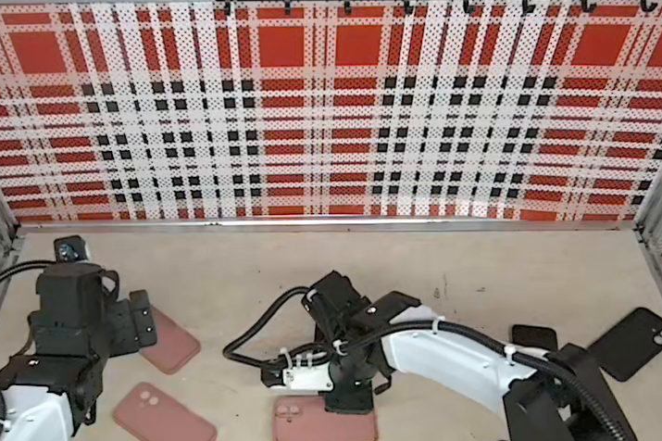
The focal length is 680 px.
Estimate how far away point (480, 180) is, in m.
1.231
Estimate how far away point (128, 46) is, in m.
1.006
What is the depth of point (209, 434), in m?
0.970
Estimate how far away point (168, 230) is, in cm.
130.7
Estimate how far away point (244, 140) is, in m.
1.156
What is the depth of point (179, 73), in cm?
104.7
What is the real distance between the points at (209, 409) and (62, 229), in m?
0.514
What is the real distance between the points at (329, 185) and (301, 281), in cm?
20.3
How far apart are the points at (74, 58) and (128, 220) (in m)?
0.338
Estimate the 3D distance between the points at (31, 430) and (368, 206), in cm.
84.8
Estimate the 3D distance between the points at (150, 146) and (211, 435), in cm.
50.8
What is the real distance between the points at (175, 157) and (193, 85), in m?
0.155
